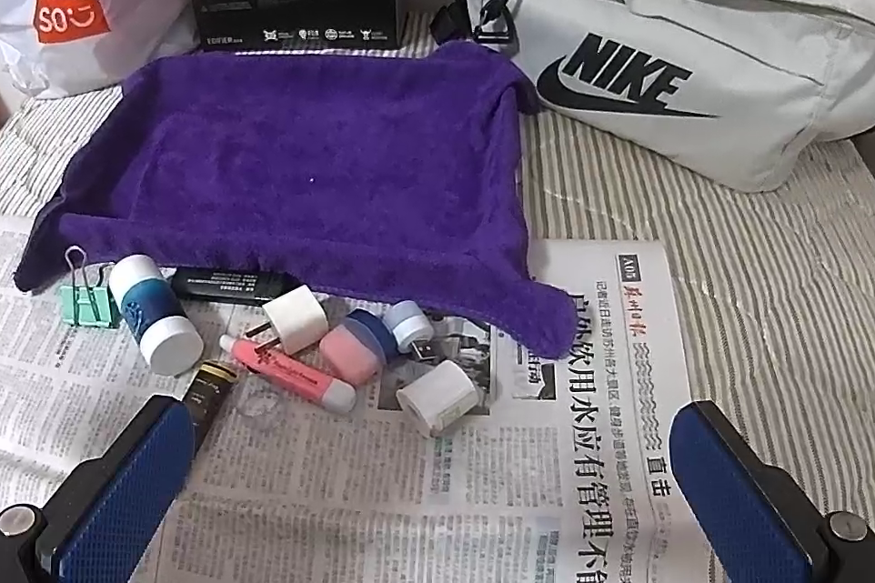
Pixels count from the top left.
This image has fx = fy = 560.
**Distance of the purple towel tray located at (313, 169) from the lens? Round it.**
The purple towel tray located at (313, 169) sits about 16in away.

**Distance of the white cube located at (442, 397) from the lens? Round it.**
The white cube located at (442, 397) sits about 11in away.

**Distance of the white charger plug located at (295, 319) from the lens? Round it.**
The white charger plug located at (295, 319) sits about 12in away.

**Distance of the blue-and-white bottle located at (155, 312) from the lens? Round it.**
The blue-and-white bottle located at (155, 312) sits about 11in away.

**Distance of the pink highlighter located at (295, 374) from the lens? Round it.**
The pink highlighter located at (295, 374) sits about 11in away.

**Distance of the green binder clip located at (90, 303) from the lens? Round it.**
The green binder clip located at (90, 303) sits about 12in away.

